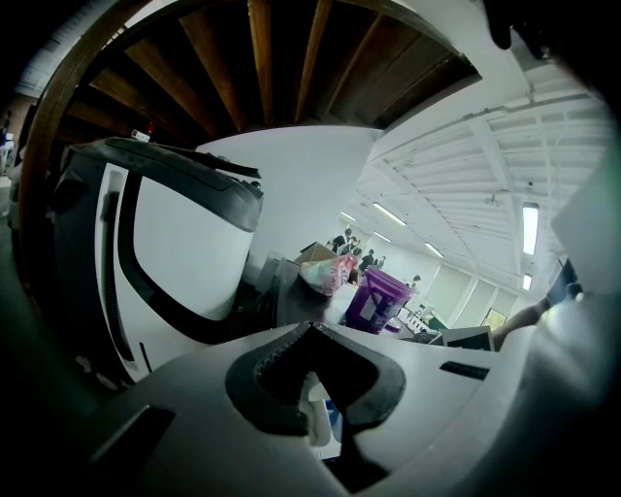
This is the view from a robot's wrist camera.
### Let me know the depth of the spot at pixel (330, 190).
about 1.550 m

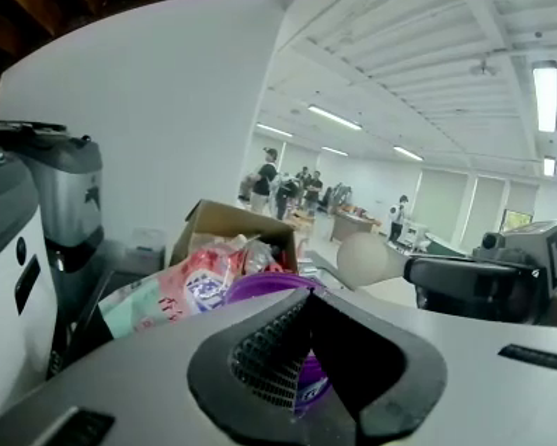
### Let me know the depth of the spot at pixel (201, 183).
about 1.359 m

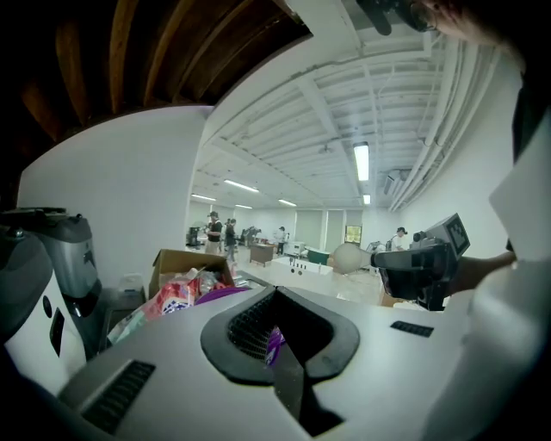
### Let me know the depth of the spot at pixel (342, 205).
about 4.555 m

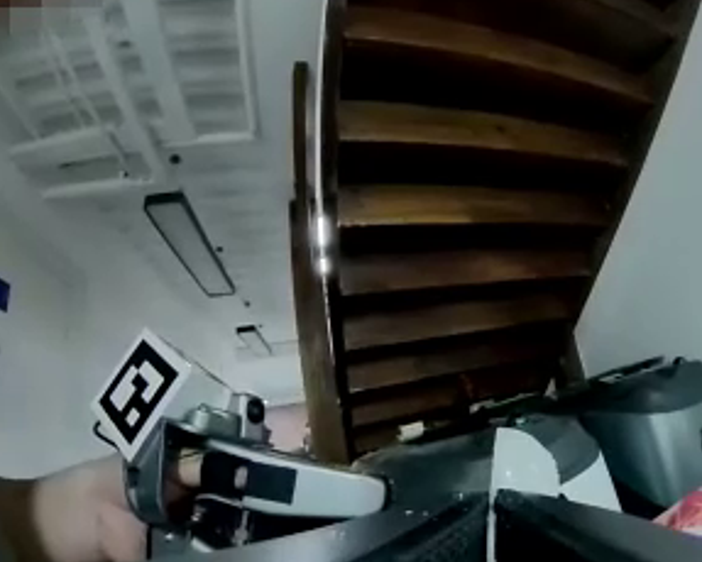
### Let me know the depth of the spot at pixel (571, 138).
about 1.190 m

